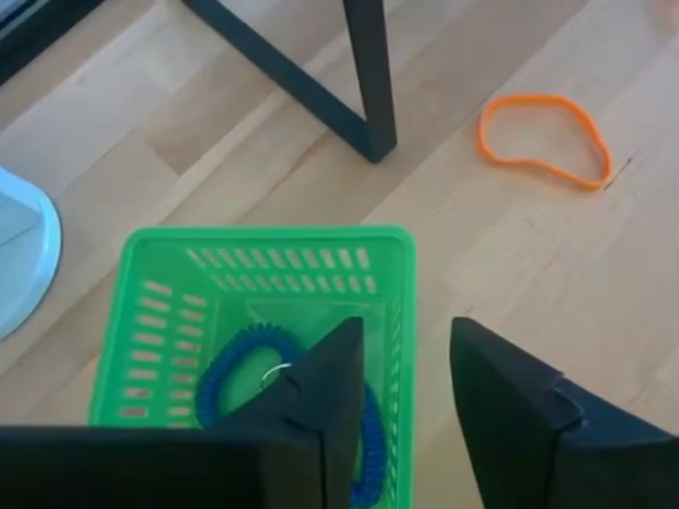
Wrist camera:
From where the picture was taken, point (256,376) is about 8.3 in away.
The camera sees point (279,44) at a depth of 10.7 in.
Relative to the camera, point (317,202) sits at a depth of 9.3 in.
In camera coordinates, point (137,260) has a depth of 7.2 in.
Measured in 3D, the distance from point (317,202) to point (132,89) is 5.6 in.
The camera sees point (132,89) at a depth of 11.1 in.
